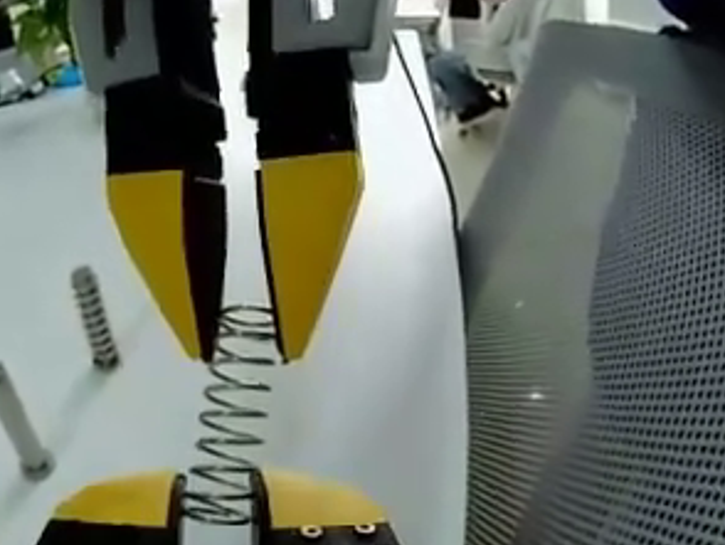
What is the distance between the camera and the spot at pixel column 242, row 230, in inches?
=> Roughly 15.6 inches from the viewpoint.
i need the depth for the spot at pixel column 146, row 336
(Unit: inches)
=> Depth: 11.0 inches.
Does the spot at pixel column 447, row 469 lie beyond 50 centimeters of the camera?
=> no
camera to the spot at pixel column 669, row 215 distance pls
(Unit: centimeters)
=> It's roughly 19.8 centimeters from the lens.
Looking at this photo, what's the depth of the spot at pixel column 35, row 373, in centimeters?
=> 24.2 centimeters, roughly.
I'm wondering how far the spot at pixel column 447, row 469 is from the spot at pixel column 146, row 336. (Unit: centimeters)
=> It's about 18.1 centimeters.
